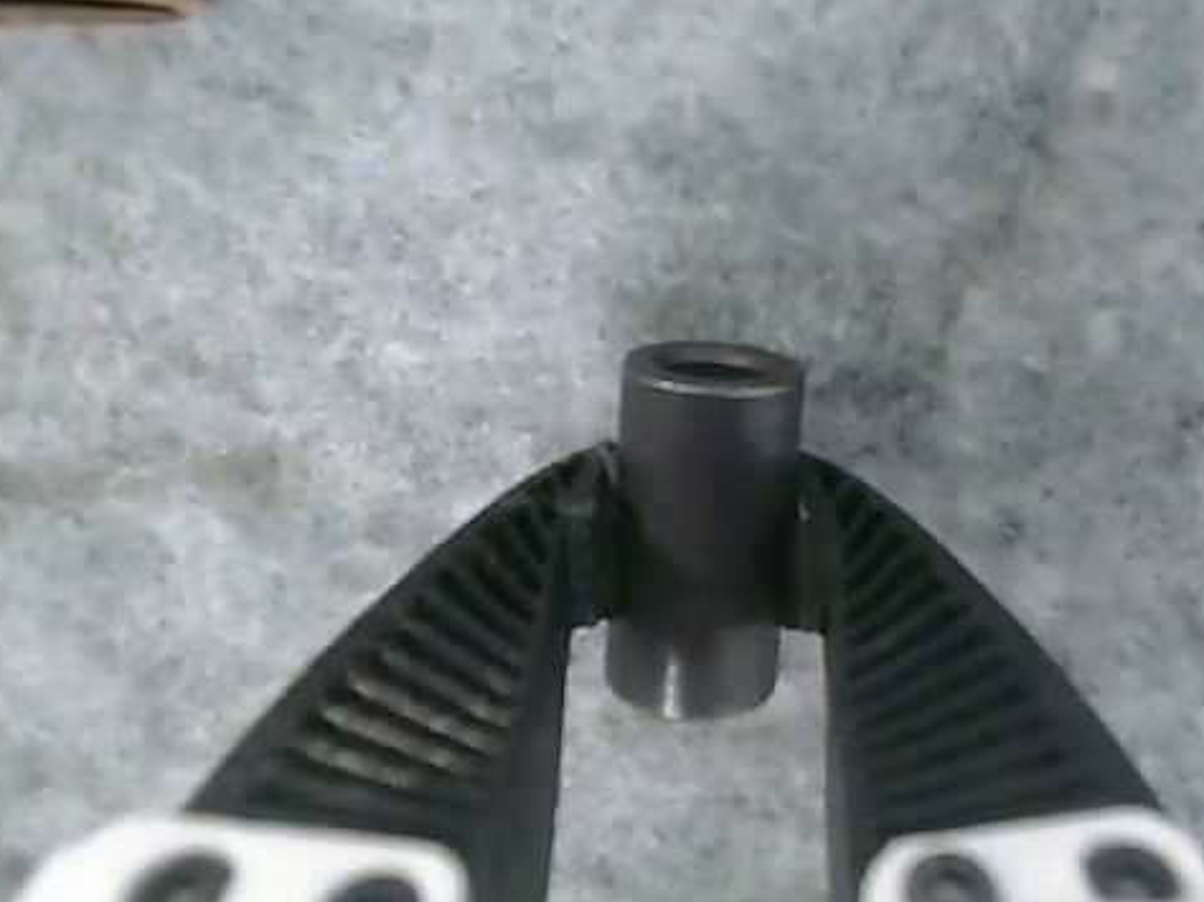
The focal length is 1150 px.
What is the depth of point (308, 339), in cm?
13.2
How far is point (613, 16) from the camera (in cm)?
12.4
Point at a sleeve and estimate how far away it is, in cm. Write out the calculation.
Position in the image: (707, 456)
Endpoints: (697, 718), (714, 342)
Size in the image = √((714 − 697)² + (718 − 342)²) = 376 px
Actual size ≈ 3.9 cm
Depth = focal length × actual size ÷ size in the image = 1150 × 3.9 ÷ 376 = 11.9 cm
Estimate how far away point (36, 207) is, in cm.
13.1
